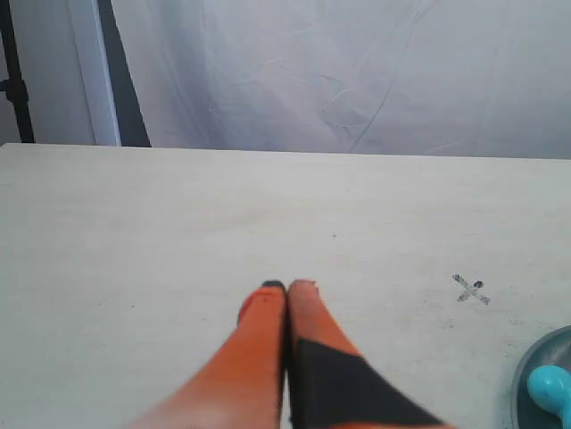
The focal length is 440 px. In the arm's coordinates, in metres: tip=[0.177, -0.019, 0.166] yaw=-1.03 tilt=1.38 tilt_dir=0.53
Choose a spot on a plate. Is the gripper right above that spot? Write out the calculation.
Plate: at (527, 366)
Spot straight below the gripper: below the image
Gap right in the image ≈ 0.186 m
Gap up in the image ≈ 0.126 m
Image right, in the arm's axes = (cos(yaw), sin(yaw)) = (cos(-1.03), sin(-1.03)) = (0.515, -0.857)
Image up, in the arm's axes = (-sin(yaw), cos(yaw)) = (0.857, 0.515)
Move = gap right * image right + gap up * image up = 0.186 * (0.515, -0.857) + 0.126 * (0.857, 0.515) = (0.204, -0.095) m
Goal = tip + move = (0.177, -0.019) + (0.204, -0.095) = (0.381, -0.114) m
Length of the move = sqrt(0.204^2 + (-0.095)^2) = 0.225 m
Lined up (within 0.02 m)? 0.225 >= 0.02, so no
